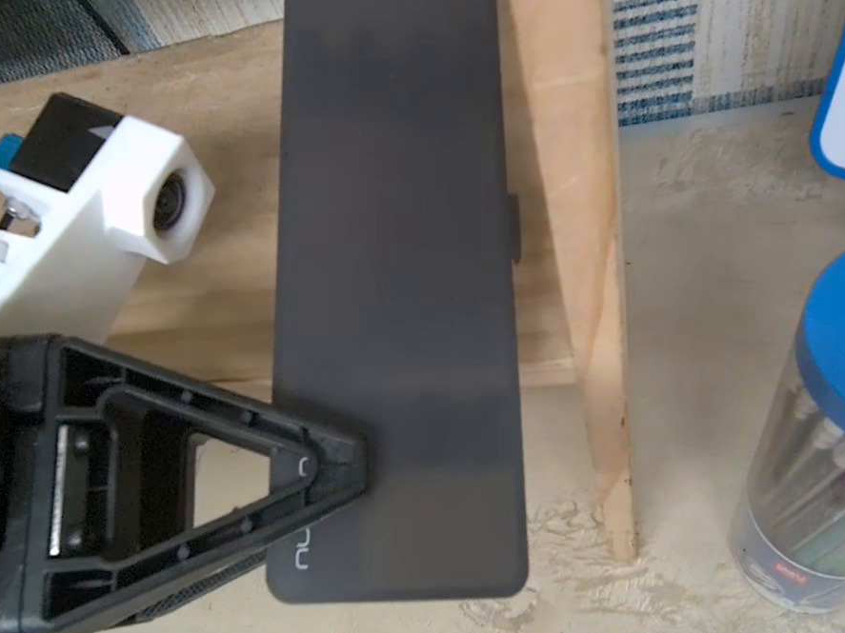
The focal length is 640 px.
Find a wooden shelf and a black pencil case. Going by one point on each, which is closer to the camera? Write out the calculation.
Wooden shelf: at (566, 113), depth ≈ 12.0 cm
Black pencil case: at (396, 263), depth ≈ 19.2 cm
Comparison: 12.0 < 19.2
Answer: wooden shelf
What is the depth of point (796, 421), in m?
0.215
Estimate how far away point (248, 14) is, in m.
0.519
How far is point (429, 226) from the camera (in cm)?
19.3
